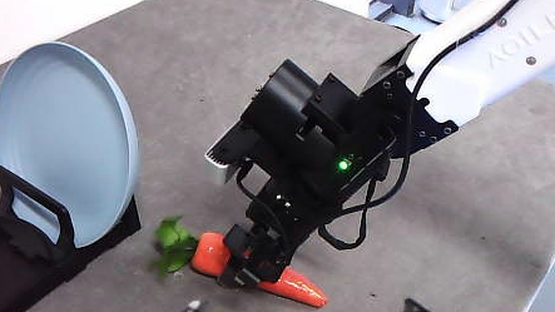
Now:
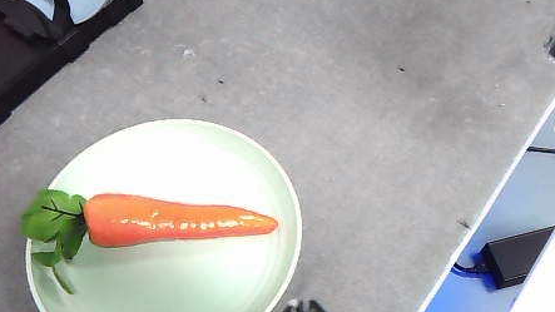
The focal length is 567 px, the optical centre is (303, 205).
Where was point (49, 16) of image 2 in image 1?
[53, 241]
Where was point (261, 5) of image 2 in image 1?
hidden
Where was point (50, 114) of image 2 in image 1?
out of view
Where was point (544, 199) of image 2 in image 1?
out of view
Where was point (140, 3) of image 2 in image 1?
[139, 228]
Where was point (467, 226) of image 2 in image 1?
out of view
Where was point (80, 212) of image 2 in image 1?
out of view
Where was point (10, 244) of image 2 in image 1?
out of view
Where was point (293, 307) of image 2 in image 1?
on the gripper
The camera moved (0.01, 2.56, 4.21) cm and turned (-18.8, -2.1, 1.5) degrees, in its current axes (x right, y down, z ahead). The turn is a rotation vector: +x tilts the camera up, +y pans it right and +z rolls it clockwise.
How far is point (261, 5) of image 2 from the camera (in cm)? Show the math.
Same point in image 1: hidden, so can't triangulate
Depth by eye ≈ 55.9 cm
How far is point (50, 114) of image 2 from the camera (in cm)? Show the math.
Same point in image 1: out of view, so can't triangulate
Depth by eye ≈ 50.2 cm
